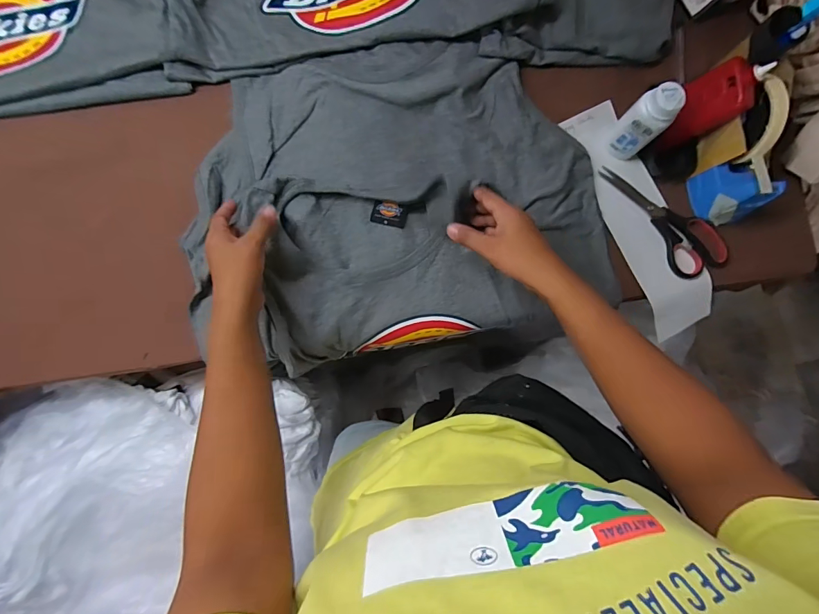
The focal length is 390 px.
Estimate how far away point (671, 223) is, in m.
0.49
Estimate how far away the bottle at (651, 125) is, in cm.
46.0
